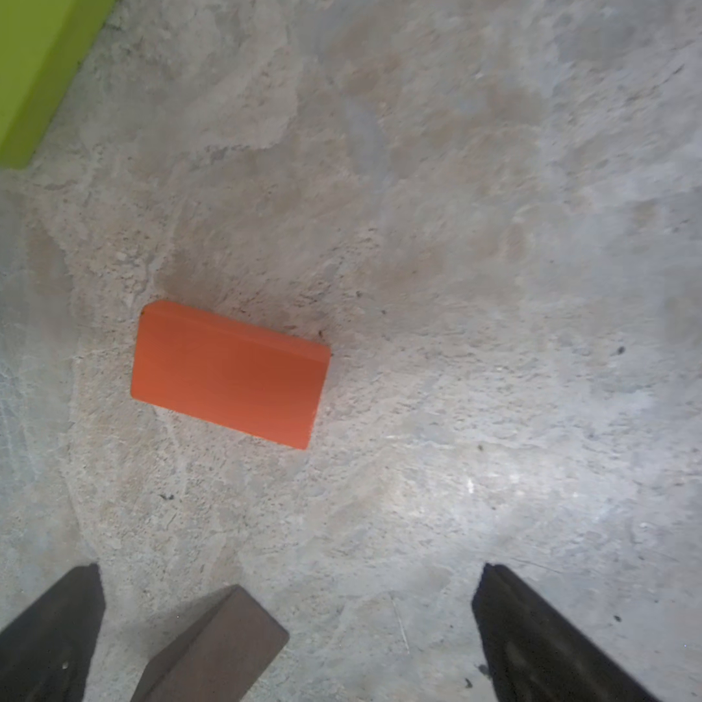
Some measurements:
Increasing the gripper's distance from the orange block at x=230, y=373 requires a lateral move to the right.
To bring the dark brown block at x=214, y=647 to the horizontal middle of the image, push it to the right.
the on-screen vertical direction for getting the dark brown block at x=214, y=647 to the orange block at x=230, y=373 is up
